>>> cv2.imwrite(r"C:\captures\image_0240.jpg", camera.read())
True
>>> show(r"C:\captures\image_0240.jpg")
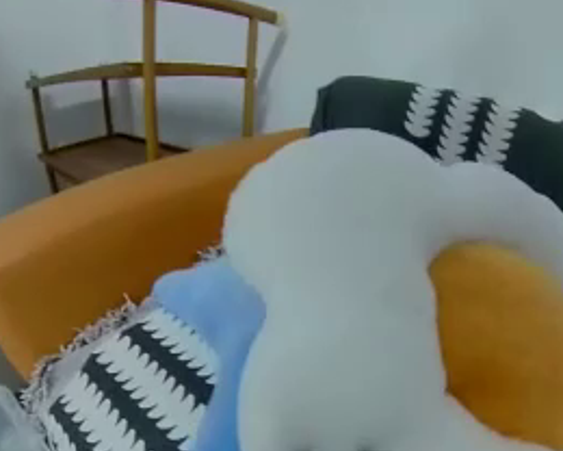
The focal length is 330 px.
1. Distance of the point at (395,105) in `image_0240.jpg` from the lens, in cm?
54.6 centimeters.
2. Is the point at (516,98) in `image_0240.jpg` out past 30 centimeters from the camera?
Yes.
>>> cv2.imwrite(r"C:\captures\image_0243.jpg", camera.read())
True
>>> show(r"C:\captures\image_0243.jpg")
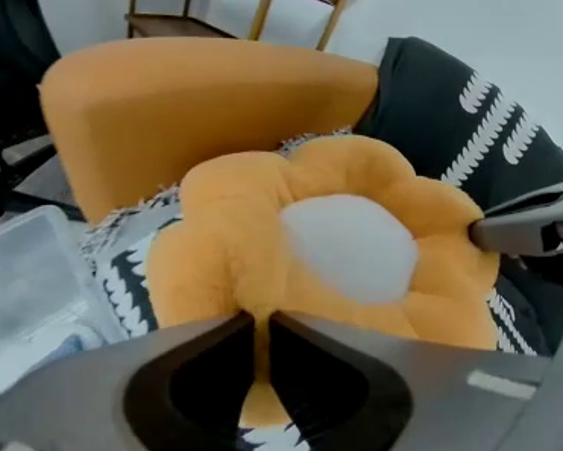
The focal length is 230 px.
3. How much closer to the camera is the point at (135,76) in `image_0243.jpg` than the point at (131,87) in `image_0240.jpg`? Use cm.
91.2 centimeters.
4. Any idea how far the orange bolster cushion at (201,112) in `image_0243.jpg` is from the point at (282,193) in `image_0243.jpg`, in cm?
11.1 centimeters.
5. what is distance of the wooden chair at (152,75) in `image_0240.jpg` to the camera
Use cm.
50.4 centimeters.
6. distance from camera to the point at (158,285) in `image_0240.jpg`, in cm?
32.6 centimeters.
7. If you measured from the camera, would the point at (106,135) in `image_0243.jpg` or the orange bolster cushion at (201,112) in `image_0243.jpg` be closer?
The point at (106,135) in `image_0243.jpg`.
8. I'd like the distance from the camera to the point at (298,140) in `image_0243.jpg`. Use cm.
34.2 centimeters.
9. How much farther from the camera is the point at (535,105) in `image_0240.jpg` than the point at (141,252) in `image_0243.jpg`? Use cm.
23.4 centimeters.
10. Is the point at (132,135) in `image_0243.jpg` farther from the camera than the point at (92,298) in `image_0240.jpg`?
No.
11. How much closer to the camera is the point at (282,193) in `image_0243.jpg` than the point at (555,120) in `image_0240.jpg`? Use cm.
22.1 centimeters.
